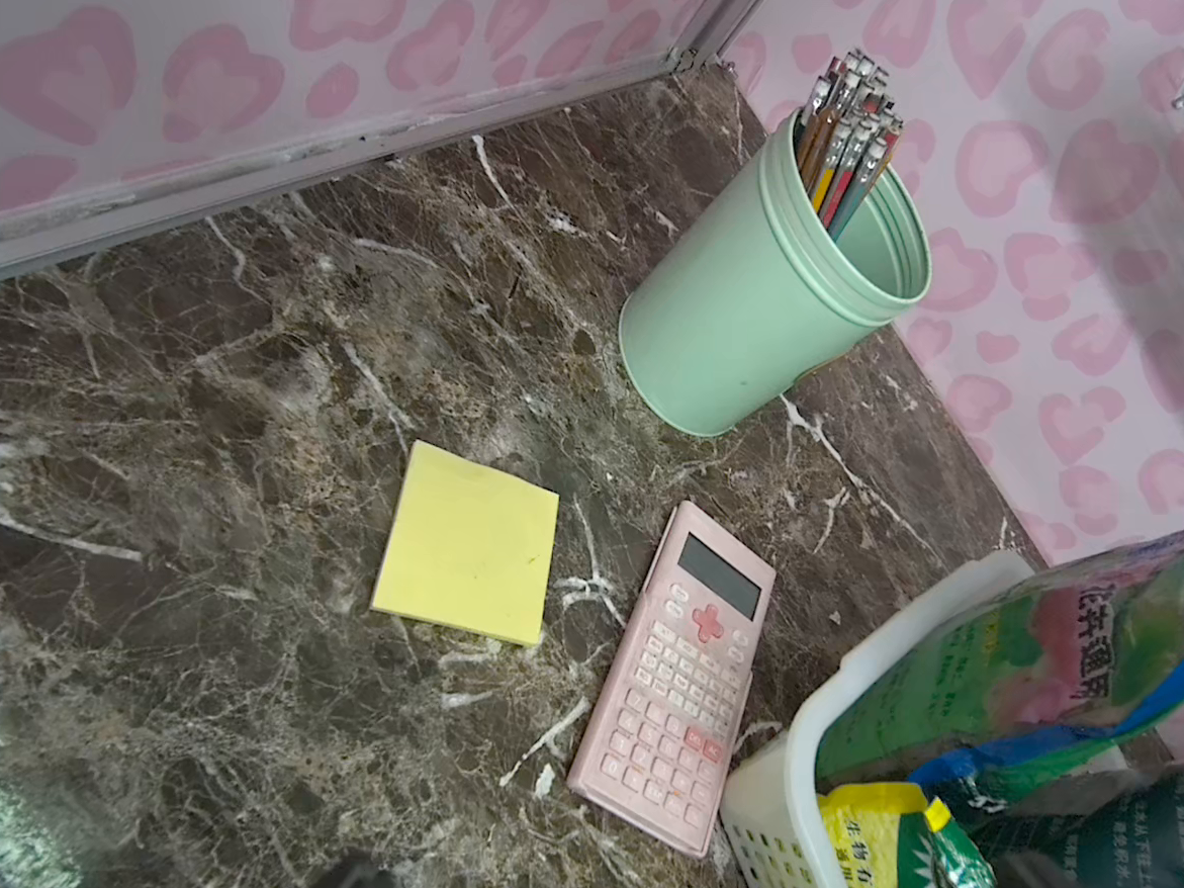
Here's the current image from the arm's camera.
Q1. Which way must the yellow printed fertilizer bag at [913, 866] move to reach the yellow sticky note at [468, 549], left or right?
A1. left

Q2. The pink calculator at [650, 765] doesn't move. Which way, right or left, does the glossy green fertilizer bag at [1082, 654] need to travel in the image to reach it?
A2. left

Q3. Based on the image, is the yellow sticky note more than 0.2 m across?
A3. no

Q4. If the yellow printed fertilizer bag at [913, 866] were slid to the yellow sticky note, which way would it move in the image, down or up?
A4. up

